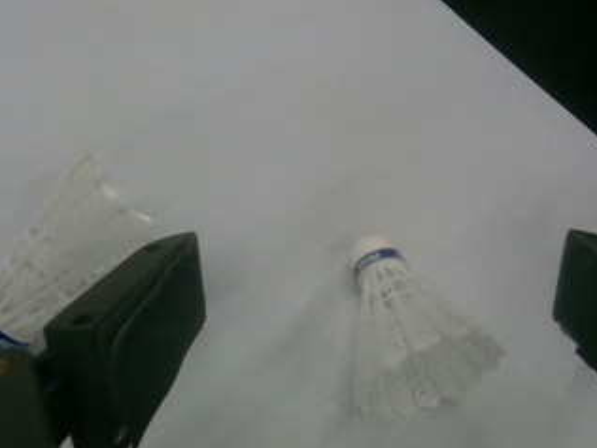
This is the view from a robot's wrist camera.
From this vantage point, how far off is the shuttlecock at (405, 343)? 14.5 cm
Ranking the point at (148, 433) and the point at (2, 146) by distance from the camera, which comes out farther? the point at (2, 146)
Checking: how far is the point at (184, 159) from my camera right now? 22.5 cm
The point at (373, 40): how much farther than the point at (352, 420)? 16.4 cm
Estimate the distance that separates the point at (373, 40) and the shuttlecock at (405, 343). 27.6 cm
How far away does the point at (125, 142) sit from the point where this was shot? 22.2 cm
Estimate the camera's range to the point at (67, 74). 23.6 cm
